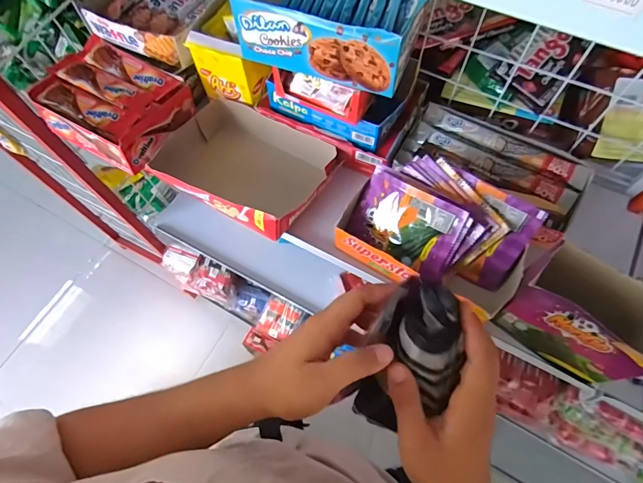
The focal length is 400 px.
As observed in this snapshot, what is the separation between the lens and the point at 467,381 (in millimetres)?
288

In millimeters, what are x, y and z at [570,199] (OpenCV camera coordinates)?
(326, -55, 519)

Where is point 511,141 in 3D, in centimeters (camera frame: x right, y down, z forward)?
(26.5, -14.0, 55.2)

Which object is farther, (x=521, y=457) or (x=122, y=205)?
(x=521, y=457)

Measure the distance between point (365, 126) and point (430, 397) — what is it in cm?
34.5

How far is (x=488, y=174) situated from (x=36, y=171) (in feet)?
3.662

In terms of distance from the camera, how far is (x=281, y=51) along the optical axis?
45.0 cm

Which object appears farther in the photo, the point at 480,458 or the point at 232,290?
the point at 232,290

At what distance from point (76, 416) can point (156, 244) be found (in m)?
0.844

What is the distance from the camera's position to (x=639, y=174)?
0.560 meters

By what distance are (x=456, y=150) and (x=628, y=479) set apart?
0.702m

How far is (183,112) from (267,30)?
8.82 inches

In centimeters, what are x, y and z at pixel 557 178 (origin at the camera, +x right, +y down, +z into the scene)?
(32.3, -8.6, 54.3)

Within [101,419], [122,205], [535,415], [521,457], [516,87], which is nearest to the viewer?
[101,419]

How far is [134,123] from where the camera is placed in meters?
0.536

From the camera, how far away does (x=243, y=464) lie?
0.274m

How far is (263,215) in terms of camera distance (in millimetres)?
496

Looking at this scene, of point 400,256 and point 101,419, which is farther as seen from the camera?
point 400,256

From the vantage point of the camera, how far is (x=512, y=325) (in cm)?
45.8

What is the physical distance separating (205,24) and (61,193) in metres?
0.876

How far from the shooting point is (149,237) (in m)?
1.085

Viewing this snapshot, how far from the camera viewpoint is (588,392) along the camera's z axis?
0.463 m

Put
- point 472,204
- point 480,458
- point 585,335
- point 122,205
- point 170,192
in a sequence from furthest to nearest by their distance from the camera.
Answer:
1. point 170,192
2. point 122,205
3. point 472,204
4. point 585,335
5. point 480,458
